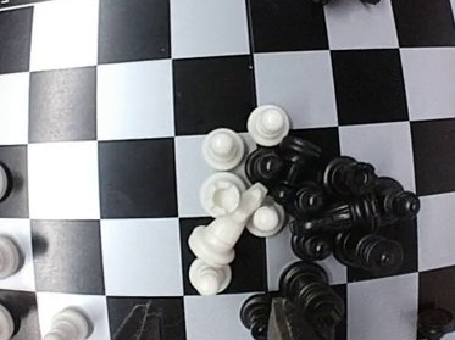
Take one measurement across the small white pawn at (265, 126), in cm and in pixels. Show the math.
Physical size ≈ 1.6 cm
Edge pixels: (254, 138), (283, 109)
Size in pixels = sqrt((283 - 254)^2 + (138 - 109)^2) = 41 px
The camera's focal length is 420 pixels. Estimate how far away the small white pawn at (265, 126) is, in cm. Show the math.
Distance from the camera = focal length * physical size / size in pixels = 420 * 1.6 / 41 = 16.4 cm
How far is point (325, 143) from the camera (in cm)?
16.0
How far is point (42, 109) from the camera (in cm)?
16.6
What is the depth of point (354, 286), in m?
0.15
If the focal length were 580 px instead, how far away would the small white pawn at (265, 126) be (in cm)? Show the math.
Distance from the camera = focal length * physical size / size in pixels = 580 * 1.6 / 41 = 22.6 cm
